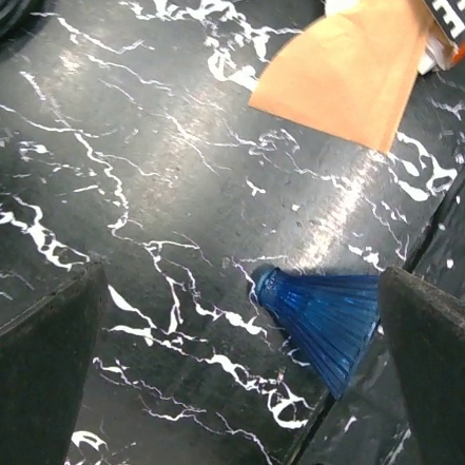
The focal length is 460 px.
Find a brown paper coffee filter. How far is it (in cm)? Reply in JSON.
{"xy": [338, 77], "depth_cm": 33.8}
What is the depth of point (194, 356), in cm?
34.6
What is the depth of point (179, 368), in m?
0.345
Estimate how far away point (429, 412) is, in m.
0.107
